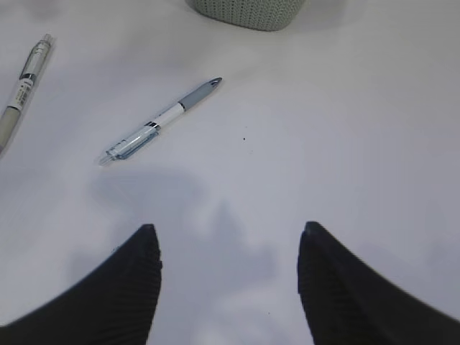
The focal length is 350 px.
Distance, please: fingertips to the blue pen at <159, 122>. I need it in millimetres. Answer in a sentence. The blue pen at <159, 122> is located 232mm from the end effector's fingertips.
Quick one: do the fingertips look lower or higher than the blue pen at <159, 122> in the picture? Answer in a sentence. The fingertips are lower in the picture.
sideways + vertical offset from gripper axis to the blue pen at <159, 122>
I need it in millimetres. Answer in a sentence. The alignment correction needed for the blue pen at <159, 122> in the gripper's frame is 60mm left and 34mm down.
